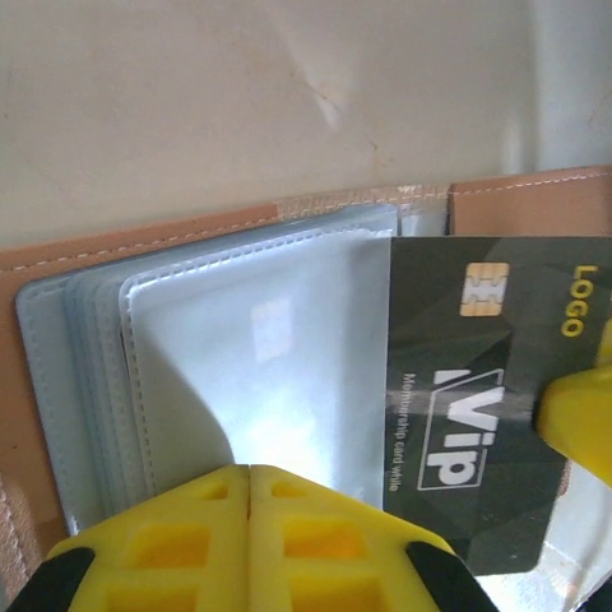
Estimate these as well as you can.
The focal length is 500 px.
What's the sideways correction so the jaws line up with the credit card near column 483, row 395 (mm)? Right: 51mm
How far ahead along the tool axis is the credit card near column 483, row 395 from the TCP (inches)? Approx. 0.8in
